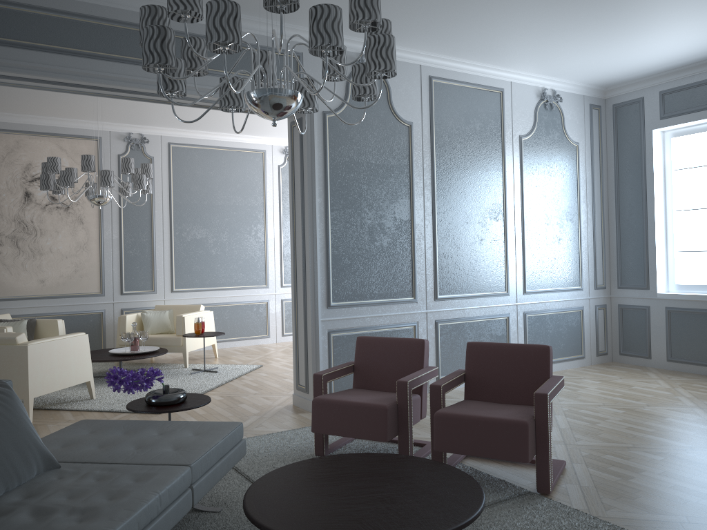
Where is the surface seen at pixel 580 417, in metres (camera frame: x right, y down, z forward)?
(1.52, 1.09, 4.09)

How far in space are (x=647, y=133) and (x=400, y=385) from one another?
163 inches

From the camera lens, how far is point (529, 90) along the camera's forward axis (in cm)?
563

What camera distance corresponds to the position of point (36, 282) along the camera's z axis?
671cm

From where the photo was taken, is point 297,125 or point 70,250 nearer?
point 297,125

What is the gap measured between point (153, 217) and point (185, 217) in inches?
15.3

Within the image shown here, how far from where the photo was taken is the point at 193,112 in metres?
6.71

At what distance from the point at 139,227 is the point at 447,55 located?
4238 mm

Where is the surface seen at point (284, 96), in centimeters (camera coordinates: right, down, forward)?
(-26, -60, 233)

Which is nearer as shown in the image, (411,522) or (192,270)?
(411,522)

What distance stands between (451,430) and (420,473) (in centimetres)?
47

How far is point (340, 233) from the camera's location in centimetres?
453

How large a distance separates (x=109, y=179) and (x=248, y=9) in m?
2.22

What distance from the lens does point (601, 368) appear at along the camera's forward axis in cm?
585

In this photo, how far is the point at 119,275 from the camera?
23.5 ft

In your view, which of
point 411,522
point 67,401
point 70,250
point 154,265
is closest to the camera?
point 411,522

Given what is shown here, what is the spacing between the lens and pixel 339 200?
4.53 meters

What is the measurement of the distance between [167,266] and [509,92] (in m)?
4.46

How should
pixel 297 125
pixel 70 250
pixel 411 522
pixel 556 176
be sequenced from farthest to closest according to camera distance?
1. pixel 70 250
2. pixel 556 176
3. pixel 297 125
4. pixel 411 522

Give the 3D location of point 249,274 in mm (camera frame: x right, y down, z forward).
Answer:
(-1362, 262, 8022)

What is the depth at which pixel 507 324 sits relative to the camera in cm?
541

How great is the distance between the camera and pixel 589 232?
6.04 m

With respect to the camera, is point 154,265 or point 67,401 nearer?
point 67,401
